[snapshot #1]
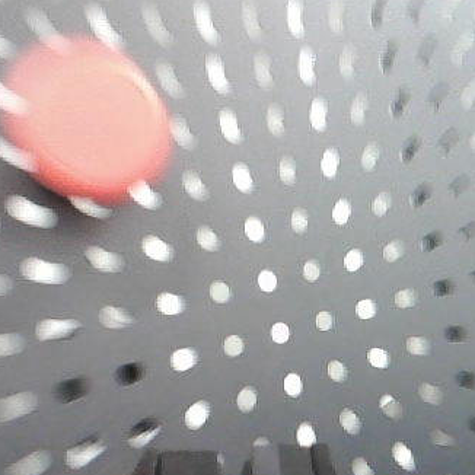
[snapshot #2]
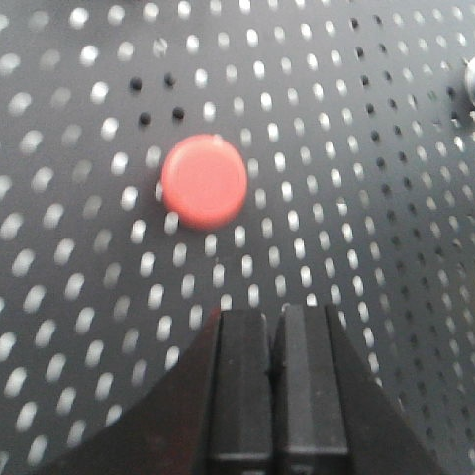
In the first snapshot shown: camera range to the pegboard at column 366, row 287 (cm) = 22.5
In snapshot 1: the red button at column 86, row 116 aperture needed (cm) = 3.6
